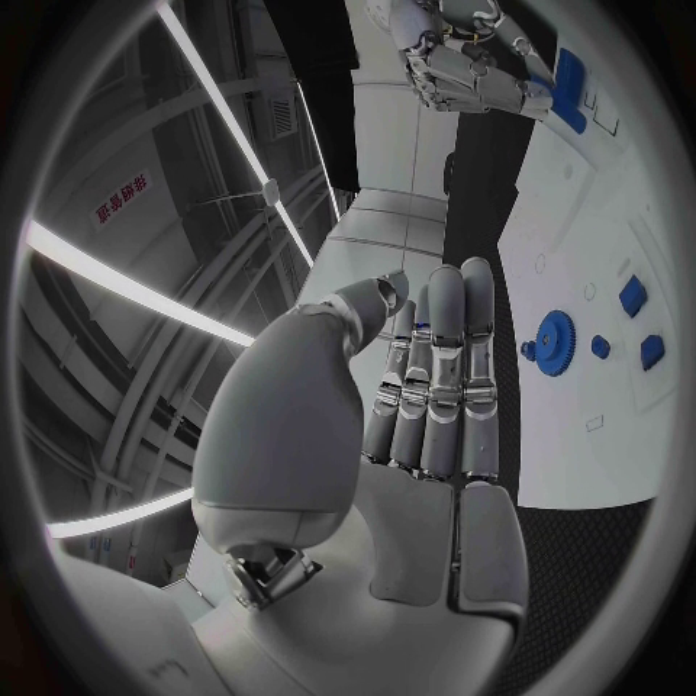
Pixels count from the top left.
[request] Is the gap between the camera and pixel (519,374) smaller than 0.1 m? (yes/no)
[reply] No
[request] Give me the range from the camera to pixel (210,374).
[reply] About 2.03 m
[request] Not the pixel distance, the real one: how far is pixel (210,374) from pixel (386,187)?
[reply] About 2.58 m
[request] Order pixel (244,189) and pixel (496,190) by distance to the camera: which is closest?
[reply] Pixel (496,190)
[request] Estimate how far from the lens pixel (386,187) is.
[reply] About 1.67 m
[request] How long would a straight line from pixel (355,239) to pixel (496,190) be?
[reply] About 1.76 m
